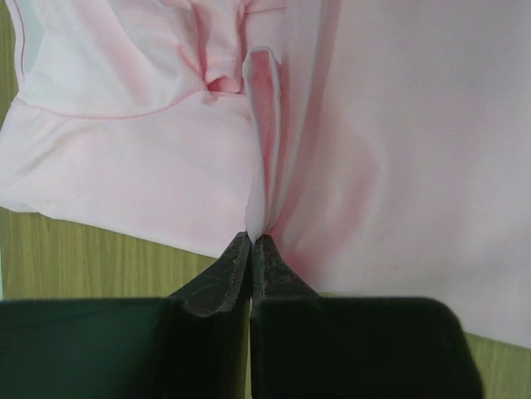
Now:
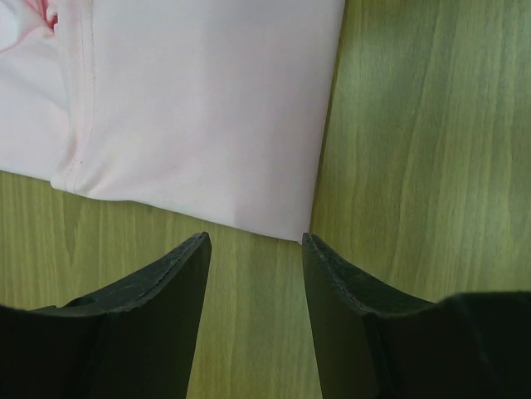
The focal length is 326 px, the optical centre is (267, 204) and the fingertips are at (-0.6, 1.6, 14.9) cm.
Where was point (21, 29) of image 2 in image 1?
[179, 92]
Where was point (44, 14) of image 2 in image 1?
[203, 77]
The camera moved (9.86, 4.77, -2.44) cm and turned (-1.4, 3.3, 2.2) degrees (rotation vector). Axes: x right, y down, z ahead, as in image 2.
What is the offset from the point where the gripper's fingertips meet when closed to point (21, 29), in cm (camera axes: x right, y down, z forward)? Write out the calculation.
Match in image 1: (179, 92)
Lens distortion: small
With the camera's turn undone = (179, 92) rotated by (1.4, -3.3, -2.2) degrees = (153, 85)
Parallax in x = 153 - 21 = 132 px
Pixels from centre = 153 - 267 = -114 px
Depth = (focal length × move right - pixels from centre × move ahead) / parallax = (326 × 9.86 - (-114) × (-2.44)) / 132 = (3214.36 - 278.16) / 132 = 2936.2 / 132 = 22.2 cm
Right of the camera ≈ -17.0 cm
Down from the camera ≈ -12.0 cm
Offset = (right, down, depth) - fingertips = (-17.0, -12.0, 22.2) - (-0.6, 1.6, 14.9) = (-16.4, -13.6, 7.3) cm
Between the fingers? no
